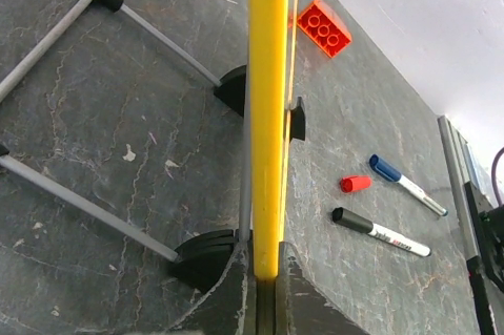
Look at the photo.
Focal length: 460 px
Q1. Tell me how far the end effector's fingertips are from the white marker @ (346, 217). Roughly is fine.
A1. The white marker @ (346, 217) is located 8in from the end effector's fingertips.

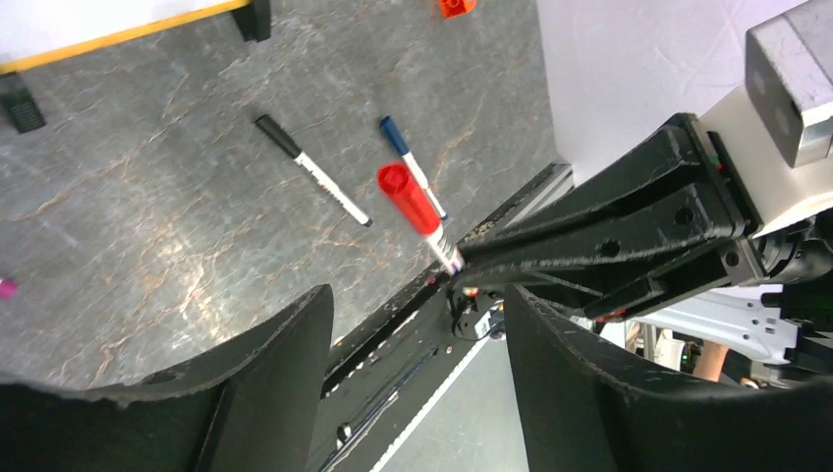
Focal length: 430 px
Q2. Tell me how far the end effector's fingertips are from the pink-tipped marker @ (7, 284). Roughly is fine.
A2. The pink-tipped marker @ (7, 284) is located 9in from the end effector's fingertips.

